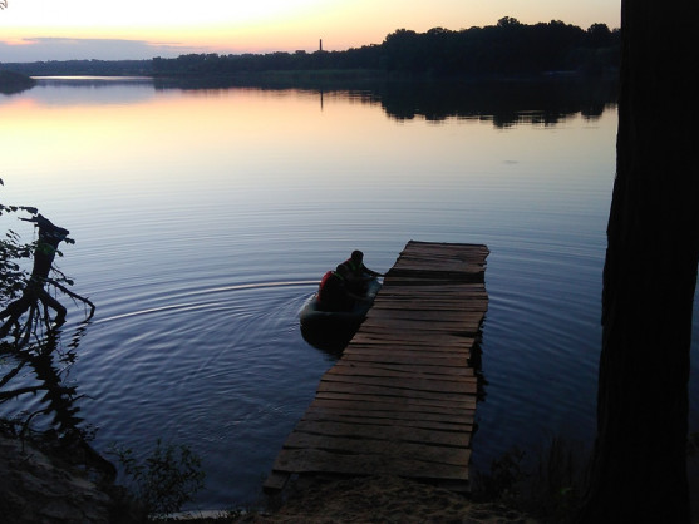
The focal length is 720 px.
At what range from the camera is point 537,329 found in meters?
12.0

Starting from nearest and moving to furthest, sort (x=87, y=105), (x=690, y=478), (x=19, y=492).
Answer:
1. (x=19, y=492)
2. (x=690, y=478)
3. (x=87, y=105)

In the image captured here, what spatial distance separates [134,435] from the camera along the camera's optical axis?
872 centimetres

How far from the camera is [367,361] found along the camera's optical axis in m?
9.26

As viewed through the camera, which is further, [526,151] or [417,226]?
[526,151]

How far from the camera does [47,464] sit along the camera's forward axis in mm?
6714

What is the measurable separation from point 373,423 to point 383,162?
72.7 ft

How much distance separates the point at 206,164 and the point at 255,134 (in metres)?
10.7

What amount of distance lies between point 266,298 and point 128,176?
1469cm

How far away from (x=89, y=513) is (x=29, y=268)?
36.7 ft

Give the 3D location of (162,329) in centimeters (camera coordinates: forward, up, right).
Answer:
(1219, -114, -317)

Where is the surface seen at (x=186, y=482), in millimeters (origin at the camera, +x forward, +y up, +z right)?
(7478, -2288, -1694)

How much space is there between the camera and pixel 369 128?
40.5m

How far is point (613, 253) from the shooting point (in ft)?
13.2

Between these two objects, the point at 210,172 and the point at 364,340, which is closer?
the point at 364,340

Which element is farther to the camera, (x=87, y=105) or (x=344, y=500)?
(x=87, y=105)

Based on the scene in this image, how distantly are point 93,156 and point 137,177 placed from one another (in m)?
6.16

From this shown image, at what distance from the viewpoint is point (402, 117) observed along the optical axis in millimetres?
46781

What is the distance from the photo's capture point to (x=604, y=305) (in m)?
4.18

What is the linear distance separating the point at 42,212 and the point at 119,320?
29.5ft

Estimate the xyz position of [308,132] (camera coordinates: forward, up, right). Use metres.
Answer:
(39.95, 7.20, -2.29)

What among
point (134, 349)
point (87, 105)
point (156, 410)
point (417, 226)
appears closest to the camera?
point (156, 410)

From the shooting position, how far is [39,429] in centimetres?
904
